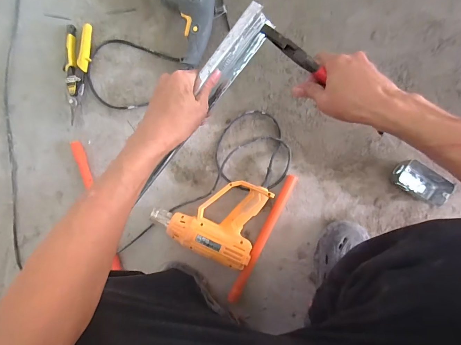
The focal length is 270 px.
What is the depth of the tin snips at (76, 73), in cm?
68.7
